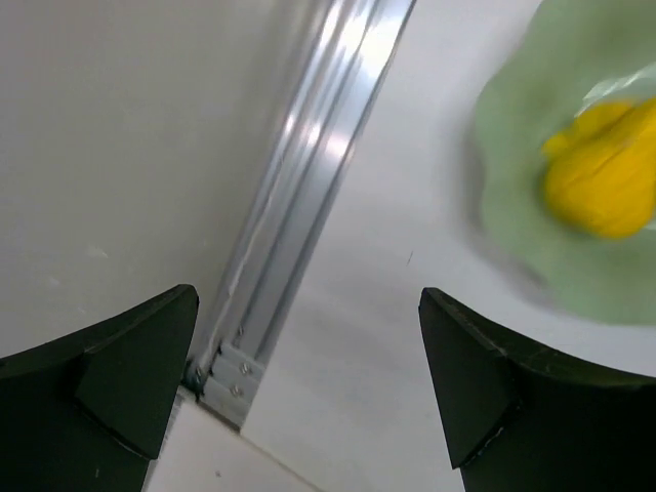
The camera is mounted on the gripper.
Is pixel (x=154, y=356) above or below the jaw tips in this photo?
Below
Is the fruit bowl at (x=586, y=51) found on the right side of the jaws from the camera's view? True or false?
True
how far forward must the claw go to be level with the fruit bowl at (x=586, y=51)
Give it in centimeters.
18.8 centimeters
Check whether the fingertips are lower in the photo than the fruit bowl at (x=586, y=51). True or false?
True
